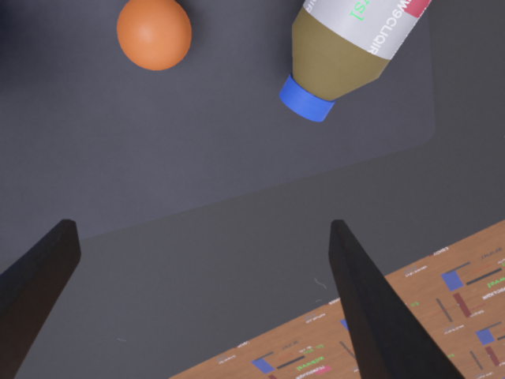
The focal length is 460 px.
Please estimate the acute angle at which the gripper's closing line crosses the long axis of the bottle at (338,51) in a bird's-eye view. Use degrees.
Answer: 63°
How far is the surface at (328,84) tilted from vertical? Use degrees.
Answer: 59°
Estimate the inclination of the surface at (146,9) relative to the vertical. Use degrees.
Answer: 40°
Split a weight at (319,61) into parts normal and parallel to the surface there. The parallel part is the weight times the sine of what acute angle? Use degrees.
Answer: 43°
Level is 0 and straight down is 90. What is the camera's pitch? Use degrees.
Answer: 55°
